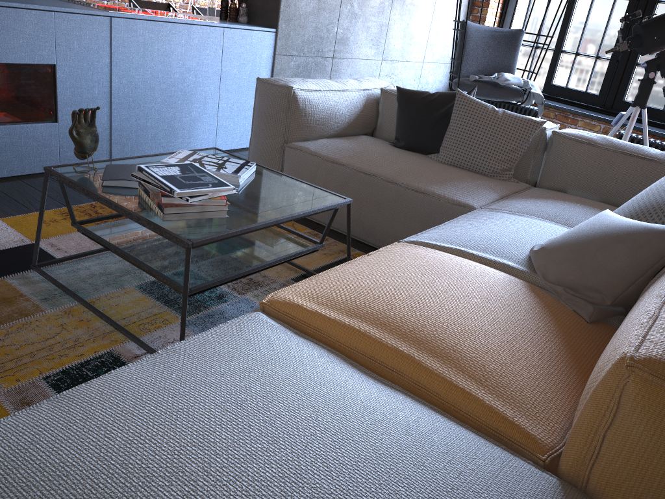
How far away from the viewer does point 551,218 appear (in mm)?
2337

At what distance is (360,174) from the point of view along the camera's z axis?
2.77 meters

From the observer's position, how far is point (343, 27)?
4.55m

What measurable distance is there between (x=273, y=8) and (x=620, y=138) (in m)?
2.99

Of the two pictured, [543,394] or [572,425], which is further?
[543,394]

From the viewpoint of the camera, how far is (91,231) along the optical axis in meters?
2.04

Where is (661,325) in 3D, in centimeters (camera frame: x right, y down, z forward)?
(59, 13, 102)

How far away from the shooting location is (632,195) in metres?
2.67

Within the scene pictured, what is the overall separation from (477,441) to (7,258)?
187 centimetres

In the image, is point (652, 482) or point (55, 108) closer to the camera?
point (652, 482)

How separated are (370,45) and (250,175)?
3.13 metres

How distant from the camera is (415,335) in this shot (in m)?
1.32

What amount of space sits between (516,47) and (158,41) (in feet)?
8.76

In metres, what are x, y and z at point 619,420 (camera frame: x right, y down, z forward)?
(0.47, 0.27, 0.94)

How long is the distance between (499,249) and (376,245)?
3.29 ft

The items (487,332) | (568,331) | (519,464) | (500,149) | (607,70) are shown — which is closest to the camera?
(519,464)

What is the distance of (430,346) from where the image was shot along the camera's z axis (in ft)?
4.22

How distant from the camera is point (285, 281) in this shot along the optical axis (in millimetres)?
2337

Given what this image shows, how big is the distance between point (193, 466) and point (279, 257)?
1.20 m

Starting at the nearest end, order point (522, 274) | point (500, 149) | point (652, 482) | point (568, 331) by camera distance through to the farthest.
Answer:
point (652, 482) < point (568, 331) < point (522, 274) < point (500, 149)

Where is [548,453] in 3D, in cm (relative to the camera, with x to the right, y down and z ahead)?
(40, 37, 107)

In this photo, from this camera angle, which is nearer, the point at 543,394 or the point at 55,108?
the point at 543,394

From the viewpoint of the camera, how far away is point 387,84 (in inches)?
144
